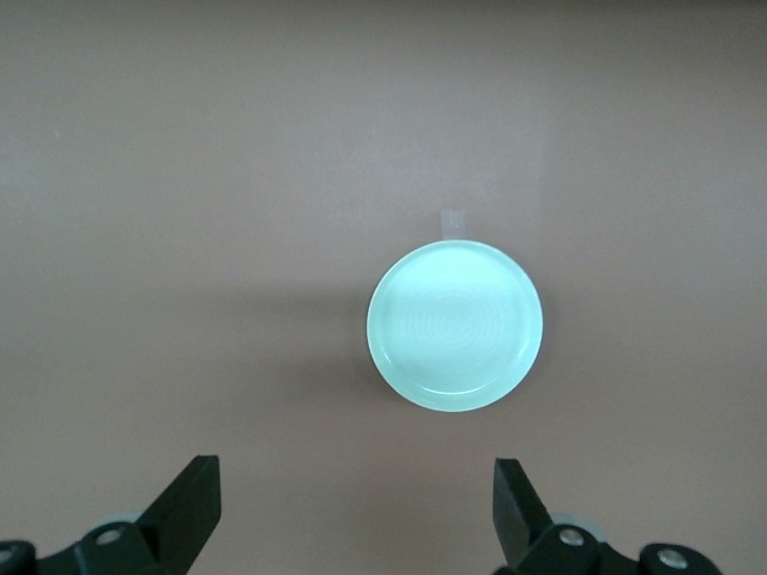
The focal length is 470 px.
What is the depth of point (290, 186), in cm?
47.9
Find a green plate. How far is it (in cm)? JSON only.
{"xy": [453, 314], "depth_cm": 49.6}
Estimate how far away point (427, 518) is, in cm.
53.2
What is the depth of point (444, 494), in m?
0.527
